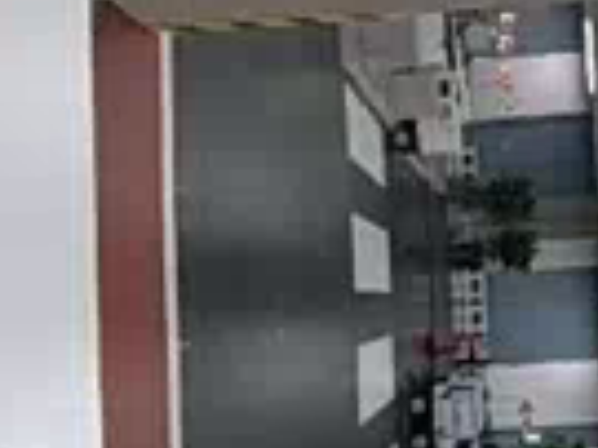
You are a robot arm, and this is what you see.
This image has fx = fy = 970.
- distance from point [471, 330] to point [223, 312] (m): 7.88
- distance camera to point [148, 228] (m): 3.14
- point [223, 312] camera distance (m): 3.86
